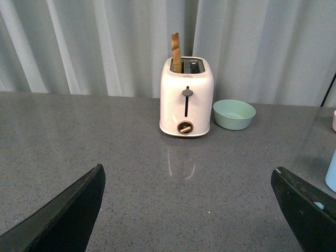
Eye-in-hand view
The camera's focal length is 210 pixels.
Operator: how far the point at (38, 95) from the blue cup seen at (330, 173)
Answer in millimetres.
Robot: Straight line: 948 mm.
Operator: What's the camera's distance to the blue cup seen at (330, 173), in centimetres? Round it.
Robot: It's about 41 cm away.
